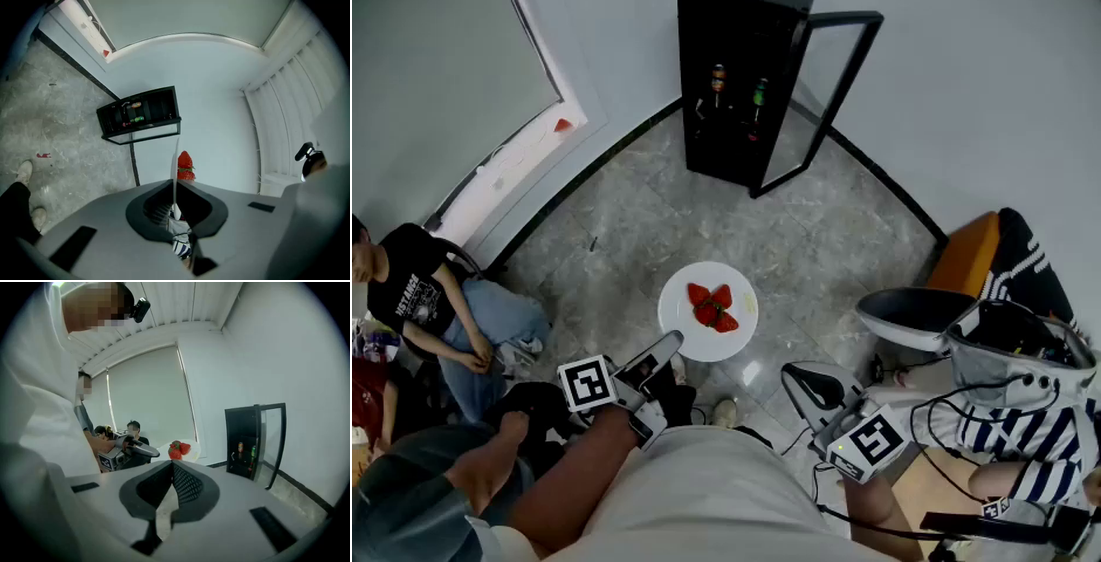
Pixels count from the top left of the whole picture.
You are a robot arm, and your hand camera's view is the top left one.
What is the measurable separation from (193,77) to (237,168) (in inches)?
68.87

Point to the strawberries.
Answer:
(185, 166)

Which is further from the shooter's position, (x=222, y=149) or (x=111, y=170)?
(x=222, y=149)

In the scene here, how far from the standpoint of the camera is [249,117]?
140.4 centimetres

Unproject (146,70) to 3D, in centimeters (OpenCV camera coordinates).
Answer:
(-36.9, -91.3, 85.9)

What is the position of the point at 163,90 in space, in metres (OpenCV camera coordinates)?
(-0.124, -0.519, 0.783)

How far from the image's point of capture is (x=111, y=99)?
107.7 cm

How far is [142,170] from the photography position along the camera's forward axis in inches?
55.31

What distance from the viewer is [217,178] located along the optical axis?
1.31 m

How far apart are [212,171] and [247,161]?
2.579ft

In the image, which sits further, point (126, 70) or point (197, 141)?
point (197, 141)

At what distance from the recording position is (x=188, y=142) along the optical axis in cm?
143.7

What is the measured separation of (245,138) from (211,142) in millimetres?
778

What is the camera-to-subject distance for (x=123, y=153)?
1345 millimetres

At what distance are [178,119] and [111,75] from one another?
1.14 m

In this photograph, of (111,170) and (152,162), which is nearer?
(111,170)

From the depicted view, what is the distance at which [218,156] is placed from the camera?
4.474 feet

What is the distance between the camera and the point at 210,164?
135.1 cm
